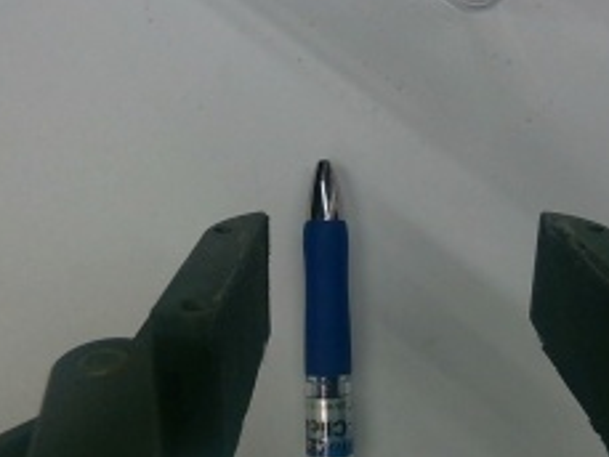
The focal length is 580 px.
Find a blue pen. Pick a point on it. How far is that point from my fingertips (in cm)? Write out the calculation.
Where the fingertips would meet: at (395, 256), depth ~ 11.2 cm
Blue pen: at (325, 304), depth ~ 14.4 cm
Ahead = object depth - fingertip depth = 14.4 - 11.2 = 3.2 cm
Right of the fingertips ~ -1.5 cm
Down from the fingertips ~ 1.4 cm
Distance = sqrt(ahead**2 + right**2 + down**2) = sqrt(3.2**2 + (-1.5)**2 + 1.4**2) = 3.8 cm
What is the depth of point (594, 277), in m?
0.081
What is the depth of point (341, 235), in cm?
14.9
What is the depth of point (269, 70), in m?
0.162
